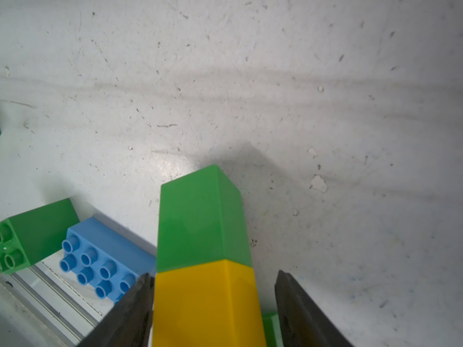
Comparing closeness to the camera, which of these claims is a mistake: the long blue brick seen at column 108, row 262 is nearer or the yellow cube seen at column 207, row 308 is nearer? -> The long blue brick is nearer.
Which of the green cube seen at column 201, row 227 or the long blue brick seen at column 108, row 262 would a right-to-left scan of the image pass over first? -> The green cube.
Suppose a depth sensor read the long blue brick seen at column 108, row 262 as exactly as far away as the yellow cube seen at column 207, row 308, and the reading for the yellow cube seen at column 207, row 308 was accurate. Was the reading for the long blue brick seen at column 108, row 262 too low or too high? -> Too low.
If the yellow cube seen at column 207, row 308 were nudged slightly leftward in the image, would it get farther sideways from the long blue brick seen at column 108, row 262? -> No.
